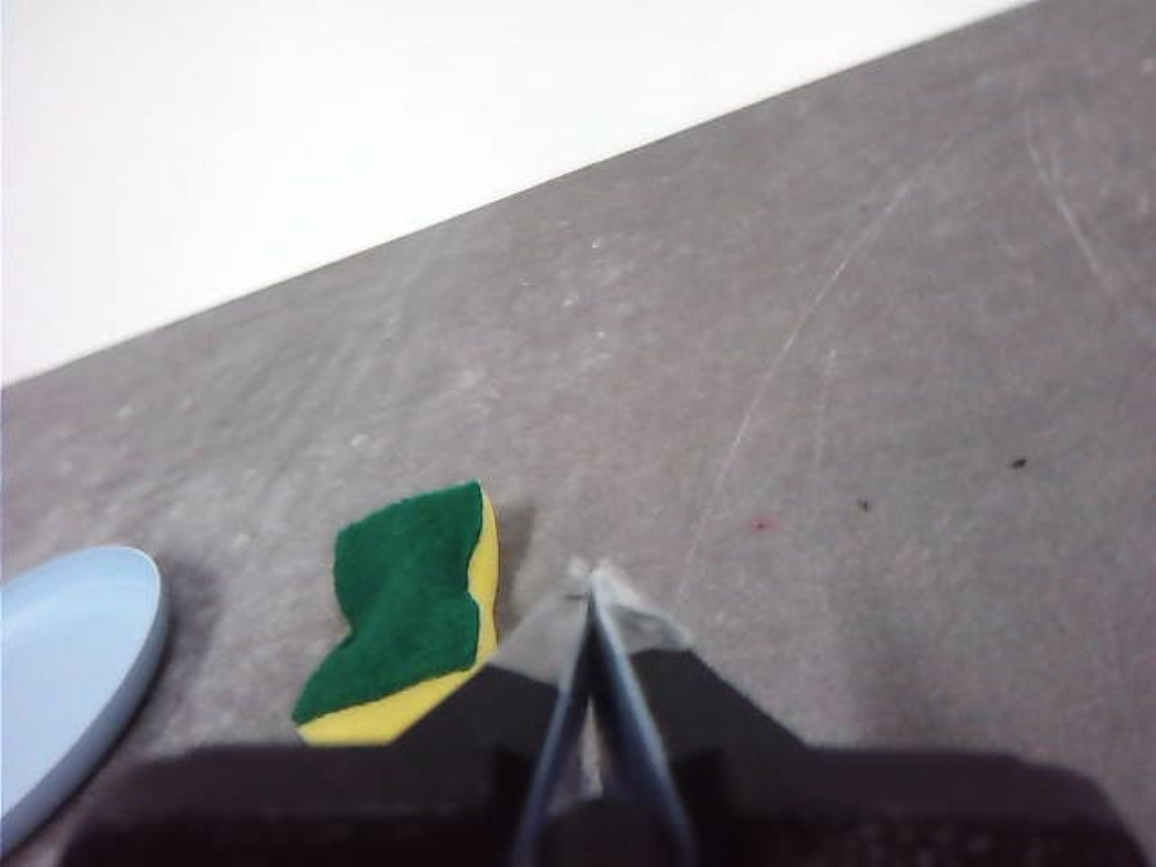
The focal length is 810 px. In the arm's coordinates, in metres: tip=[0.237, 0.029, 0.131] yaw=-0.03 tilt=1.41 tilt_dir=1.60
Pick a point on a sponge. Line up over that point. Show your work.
Sponge: at (410, 613)
Spot straight below the gripper: below the picture
Gap right in the picture ≈ -0.100 m
Gap up in the picture ≈ 0.121 m
Picture right, in the arm's axes = (cos(yaw), sin(yaw)) = (cos(-0.03), sin(-0.03)) = (1.000, -0.030)
Picture up, in the arm's axes = (-sin(yaw), cos(yaw)) = (0.030, 1.000)
Move = gap right × picture right + gap up × picture up = -0.100 × (1.000, -0.030) + 0.121 × (0.030, 1.000) = (-0.096, 0.124) m
Target = tip + move = (0.237, 0.029) + (-0.096, 0.124) = (0.141, 0.153) m
Length of the move = √((-0.096)² + 0.124²) = 0.157 m
Already lined up (within 0.02 m)? 0.157 ≥ 0.02, so no
